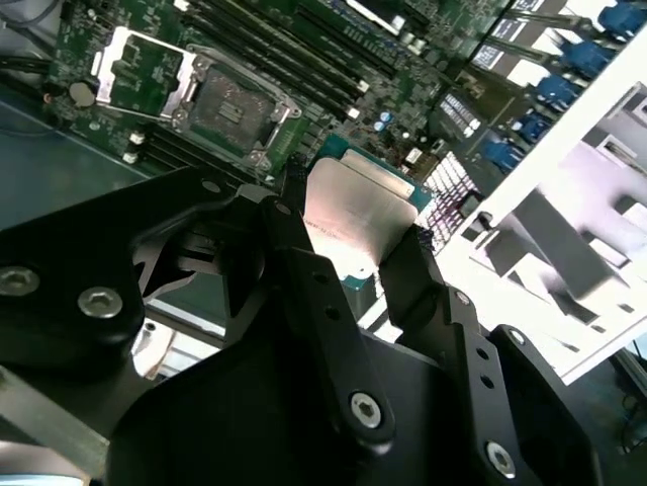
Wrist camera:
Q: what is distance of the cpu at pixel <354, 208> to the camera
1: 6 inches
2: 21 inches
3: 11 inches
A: 1: 6 inches
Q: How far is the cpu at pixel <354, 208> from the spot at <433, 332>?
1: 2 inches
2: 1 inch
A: 1: 2 inches
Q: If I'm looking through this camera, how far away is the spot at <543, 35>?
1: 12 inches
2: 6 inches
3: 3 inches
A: 1: 12 inches
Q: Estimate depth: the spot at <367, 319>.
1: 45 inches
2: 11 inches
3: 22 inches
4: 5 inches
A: 2: 11 inches
